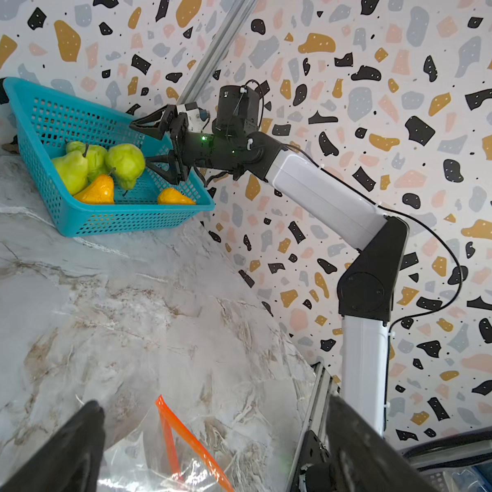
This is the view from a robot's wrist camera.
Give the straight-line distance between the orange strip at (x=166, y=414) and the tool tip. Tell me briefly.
The separation between the fingertips and the orange strip at (x=166, y=414) measures 13.8 inches.
